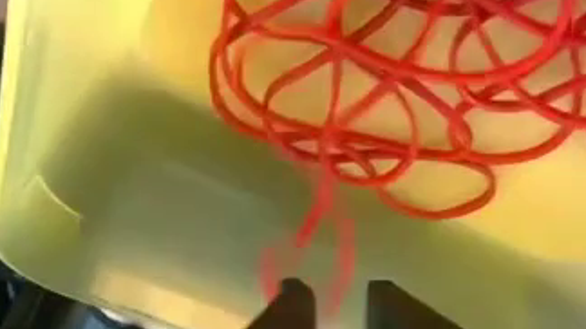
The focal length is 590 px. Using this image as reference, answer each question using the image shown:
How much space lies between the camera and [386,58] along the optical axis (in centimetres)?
15.1

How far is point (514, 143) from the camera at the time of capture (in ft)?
0.556

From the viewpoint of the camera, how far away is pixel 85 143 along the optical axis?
6.28 inches

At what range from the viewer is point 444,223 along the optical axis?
0.201m

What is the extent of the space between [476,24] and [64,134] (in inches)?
4.17

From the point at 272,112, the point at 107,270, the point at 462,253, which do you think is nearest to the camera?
the point at 107,270

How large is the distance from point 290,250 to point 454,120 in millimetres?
60

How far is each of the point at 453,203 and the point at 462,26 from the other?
0.070 metres

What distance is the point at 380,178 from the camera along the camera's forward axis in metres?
0.184

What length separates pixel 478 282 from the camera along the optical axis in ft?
0.649

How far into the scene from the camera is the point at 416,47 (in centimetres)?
14.8

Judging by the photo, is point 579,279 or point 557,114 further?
point 579,279

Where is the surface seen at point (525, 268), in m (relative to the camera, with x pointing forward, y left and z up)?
(0.208, -0.083, -0.037)

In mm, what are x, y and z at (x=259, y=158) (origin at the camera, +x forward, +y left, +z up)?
(184, 10, 2)

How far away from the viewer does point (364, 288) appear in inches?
7.03

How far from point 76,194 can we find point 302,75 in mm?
68

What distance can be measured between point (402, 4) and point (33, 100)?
3.29 inches

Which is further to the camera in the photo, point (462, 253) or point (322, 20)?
point (462, 253)

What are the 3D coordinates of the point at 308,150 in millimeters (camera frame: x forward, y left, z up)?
(181, -5, 4)

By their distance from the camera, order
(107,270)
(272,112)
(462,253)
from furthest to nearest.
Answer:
(462,253) > (272,112) > (107,270)

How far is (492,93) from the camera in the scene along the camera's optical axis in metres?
0.155
